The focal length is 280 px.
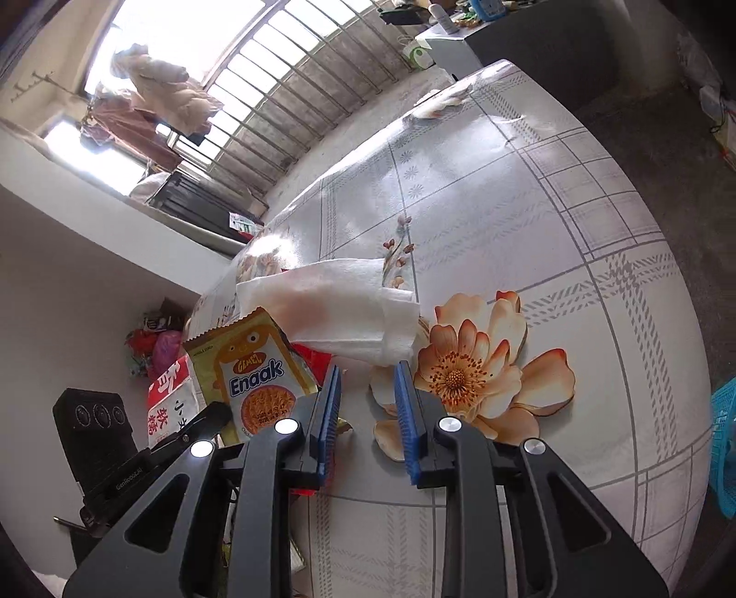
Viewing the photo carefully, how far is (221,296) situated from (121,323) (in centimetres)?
126.7

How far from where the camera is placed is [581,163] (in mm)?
116

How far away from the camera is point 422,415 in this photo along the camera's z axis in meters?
0.087

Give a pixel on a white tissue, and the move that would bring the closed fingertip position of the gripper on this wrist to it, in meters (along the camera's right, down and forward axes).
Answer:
(336, 318), offset (-0.018, -0.028, 0.037)

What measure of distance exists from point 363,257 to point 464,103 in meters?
0.173

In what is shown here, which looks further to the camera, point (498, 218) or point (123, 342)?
point (123, 342)

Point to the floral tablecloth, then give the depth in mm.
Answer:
[506,230], 140 mm

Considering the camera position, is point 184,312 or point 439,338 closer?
point 439,338

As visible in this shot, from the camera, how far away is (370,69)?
1488 millimetres

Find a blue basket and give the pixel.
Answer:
(725, 442)

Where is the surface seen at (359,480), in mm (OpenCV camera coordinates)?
(-3, 103, 142)

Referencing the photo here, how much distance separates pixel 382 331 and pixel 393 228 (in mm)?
88

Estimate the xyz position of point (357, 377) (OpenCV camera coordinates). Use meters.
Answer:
(-0.005, 0.047, 0.173)

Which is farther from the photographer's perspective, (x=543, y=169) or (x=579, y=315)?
(x=543, y=169)

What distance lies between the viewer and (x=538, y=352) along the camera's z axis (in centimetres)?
10.7

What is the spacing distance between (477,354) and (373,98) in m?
2.137

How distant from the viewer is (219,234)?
1355mm

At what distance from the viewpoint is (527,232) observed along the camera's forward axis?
13.0 cm

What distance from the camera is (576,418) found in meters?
0.085

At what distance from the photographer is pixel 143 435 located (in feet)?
3.494
